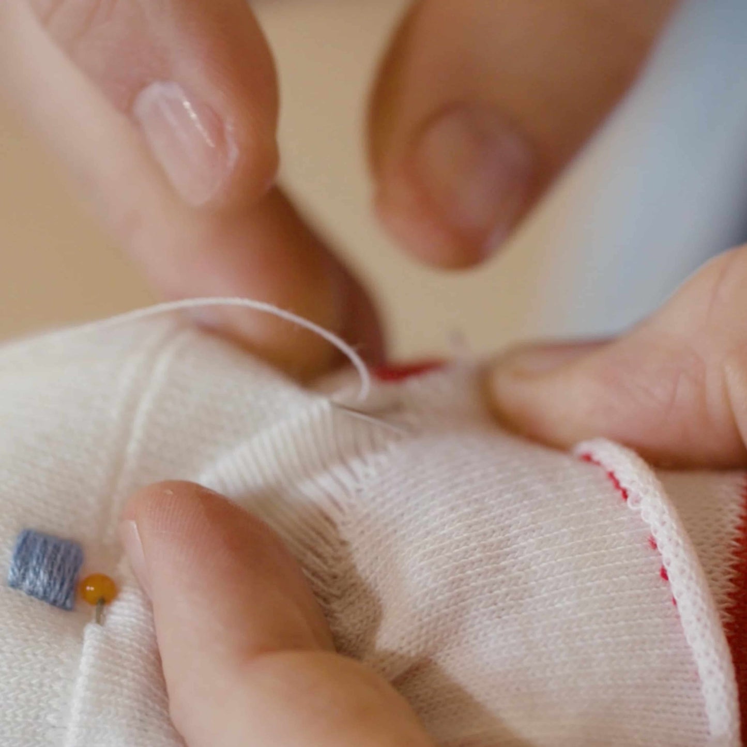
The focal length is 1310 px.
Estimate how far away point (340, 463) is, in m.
0.163
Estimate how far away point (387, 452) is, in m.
0.166
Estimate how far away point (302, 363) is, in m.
0.181
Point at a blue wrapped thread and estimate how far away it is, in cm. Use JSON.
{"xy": [46, 567], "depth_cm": 15.0}
